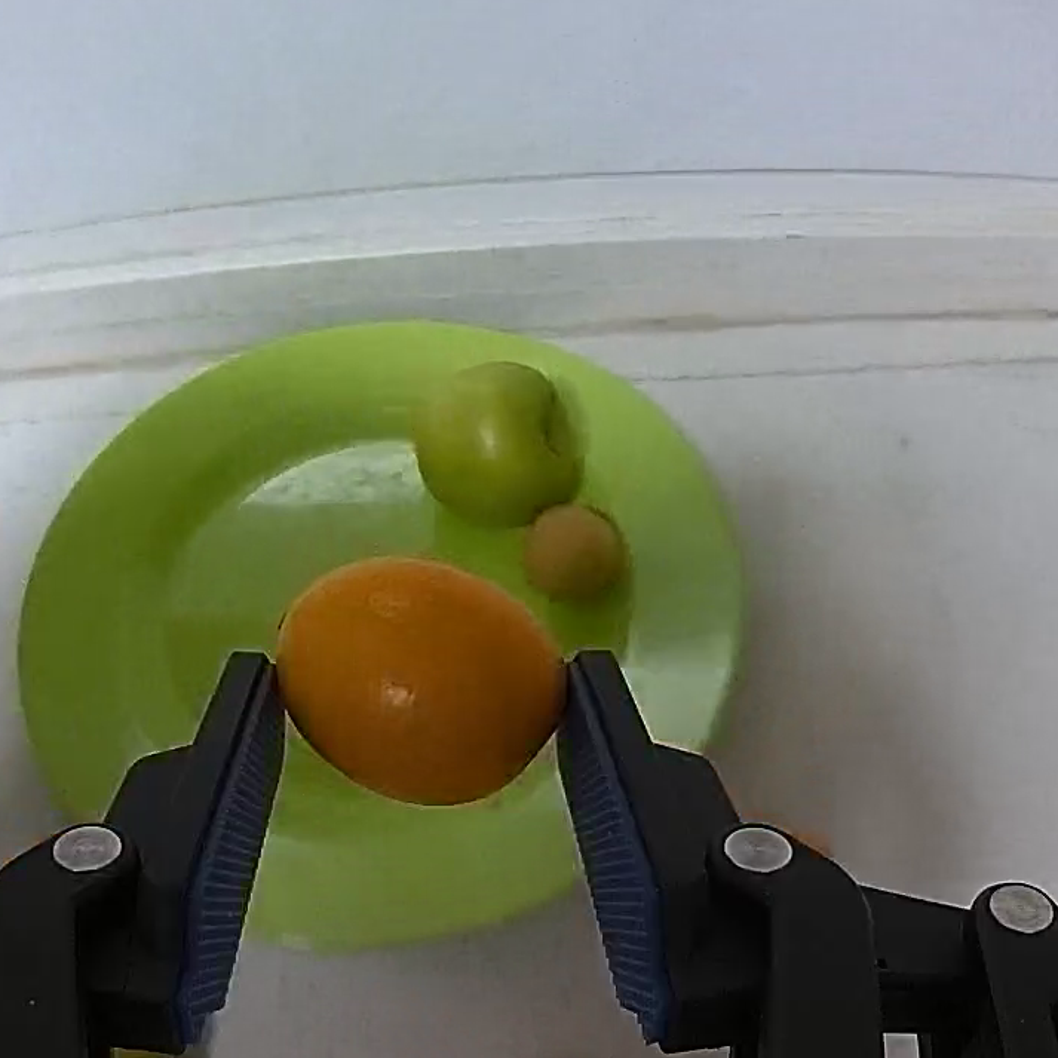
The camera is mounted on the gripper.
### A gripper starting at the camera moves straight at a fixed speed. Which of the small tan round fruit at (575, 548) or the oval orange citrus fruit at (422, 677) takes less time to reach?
the oval orange citrus fruit

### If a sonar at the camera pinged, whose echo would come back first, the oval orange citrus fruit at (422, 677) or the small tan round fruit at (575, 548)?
the oval orange citrus fruit

